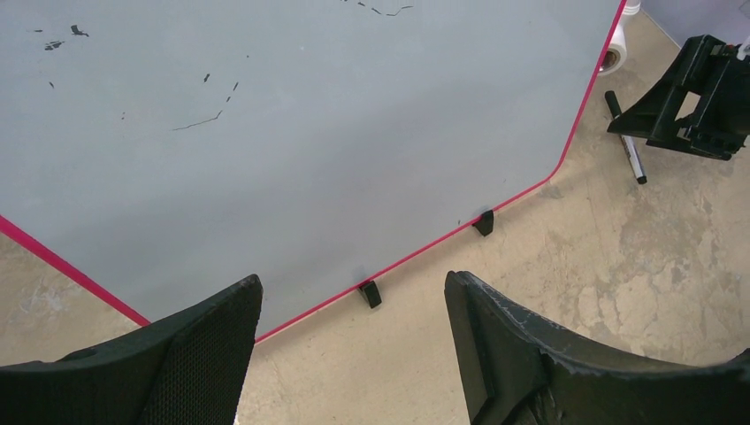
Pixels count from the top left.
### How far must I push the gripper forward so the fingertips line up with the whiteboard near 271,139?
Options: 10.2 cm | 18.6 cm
10.2 cm

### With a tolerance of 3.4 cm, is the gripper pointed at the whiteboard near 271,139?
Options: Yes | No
No

